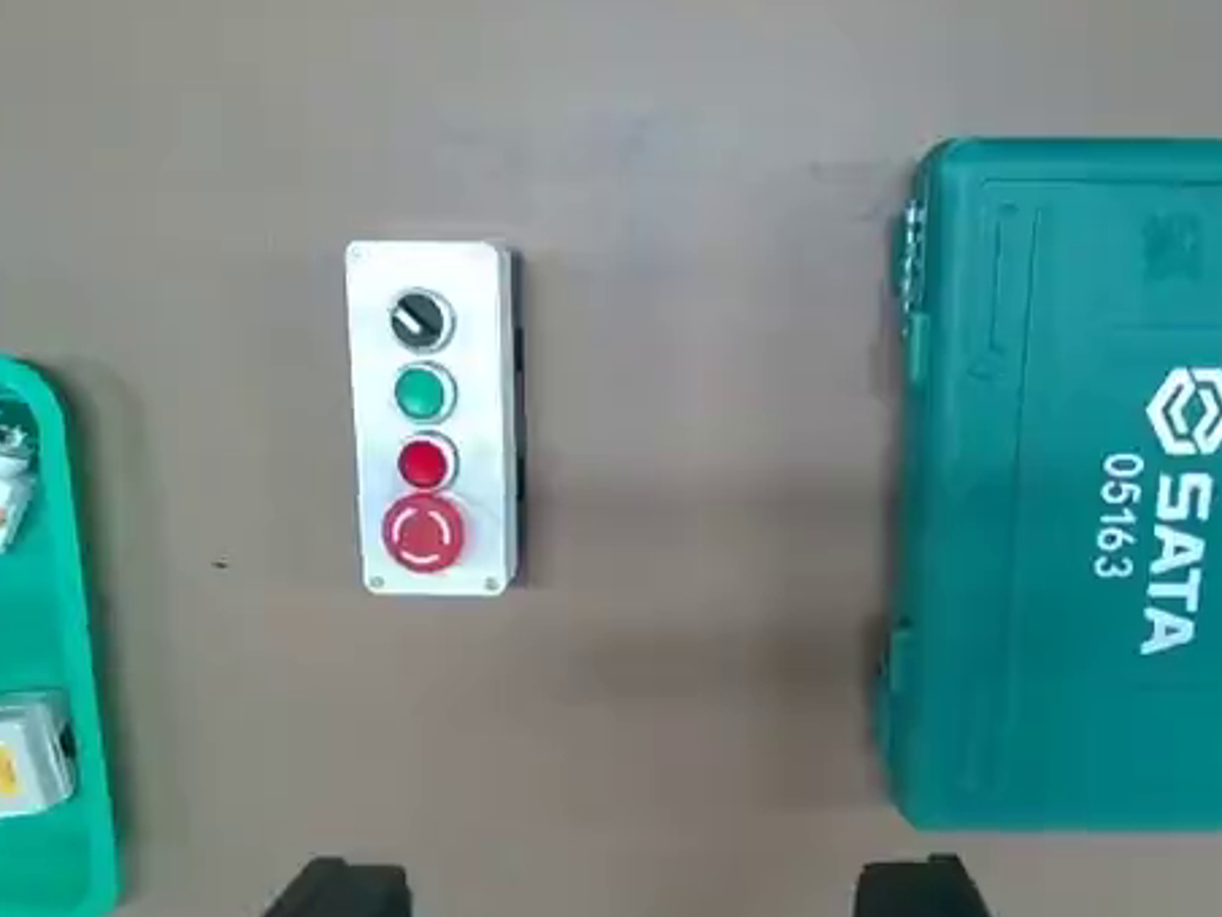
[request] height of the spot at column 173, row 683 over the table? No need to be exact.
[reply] 0 cm.
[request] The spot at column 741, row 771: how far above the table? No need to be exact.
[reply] 0 cm.
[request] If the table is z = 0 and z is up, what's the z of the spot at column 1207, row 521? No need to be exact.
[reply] 7 cm.
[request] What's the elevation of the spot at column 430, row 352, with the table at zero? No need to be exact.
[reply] 7 cm.
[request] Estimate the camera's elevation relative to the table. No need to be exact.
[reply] 57 cm.
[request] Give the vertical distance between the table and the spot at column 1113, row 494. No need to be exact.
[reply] 7 cm.
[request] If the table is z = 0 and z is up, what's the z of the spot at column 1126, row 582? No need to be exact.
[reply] 7 cm.
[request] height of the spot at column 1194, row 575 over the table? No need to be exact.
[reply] 7 cm.
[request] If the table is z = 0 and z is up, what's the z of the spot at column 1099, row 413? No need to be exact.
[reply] 7 cm.
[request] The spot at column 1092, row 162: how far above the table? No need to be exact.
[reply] 7 cm.
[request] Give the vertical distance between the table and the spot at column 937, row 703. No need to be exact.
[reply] 7 cm.
